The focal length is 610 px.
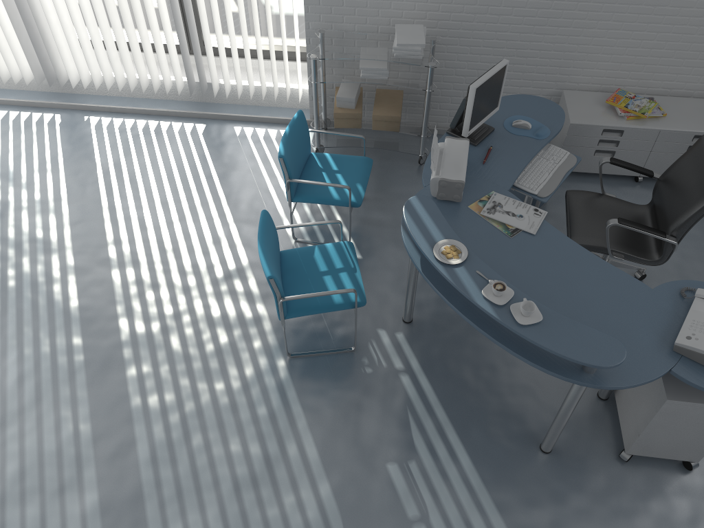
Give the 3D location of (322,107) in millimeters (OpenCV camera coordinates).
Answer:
(-229, -1197, 4667)

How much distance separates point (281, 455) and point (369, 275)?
1.30m

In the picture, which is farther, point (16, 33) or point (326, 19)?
point (16, 33)

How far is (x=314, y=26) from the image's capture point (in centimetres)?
440

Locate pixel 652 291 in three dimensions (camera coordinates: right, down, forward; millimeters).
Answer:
(1408, 130, 2855)

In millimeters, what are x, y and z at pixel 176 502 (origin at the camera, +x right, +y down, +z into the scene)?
(-847, 1152, 2939)

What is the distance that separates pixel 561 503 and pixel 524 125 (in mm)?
2131

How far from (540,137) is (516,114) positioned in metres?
0.26

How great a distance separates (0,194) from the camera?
442 centimetres

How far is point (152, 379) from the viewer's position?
11.1 feet

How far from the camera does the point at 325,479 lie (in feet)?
9.91

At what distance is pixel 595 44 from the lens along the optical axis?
14.0ft

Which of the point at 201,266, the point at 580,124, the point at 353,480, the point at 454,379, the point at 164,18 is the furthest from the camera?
the point at 164,18

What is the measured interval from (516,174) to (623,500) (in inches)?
69.3

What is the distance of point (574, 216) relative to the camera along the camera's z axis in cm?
366

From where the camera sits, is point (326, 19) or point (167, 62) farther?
point (167, 62)

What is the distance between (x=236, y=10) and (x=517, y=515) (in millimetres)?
4257

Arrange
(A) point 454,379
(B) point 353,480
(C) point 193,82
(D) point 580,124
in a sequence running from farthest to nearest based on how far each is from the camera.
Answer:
(C) point 193,82 → (D) point 580,124 → (A) point 454,379 → (B) point 353,480

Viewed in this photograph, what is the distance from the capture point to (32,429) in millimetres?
3191

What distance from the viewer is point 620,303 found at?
2.81 meters

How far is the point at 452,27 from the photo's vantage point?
4.30 m

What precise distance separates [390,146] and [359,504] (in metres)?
2.67

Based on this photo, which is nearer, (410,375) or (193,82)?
(410,375)
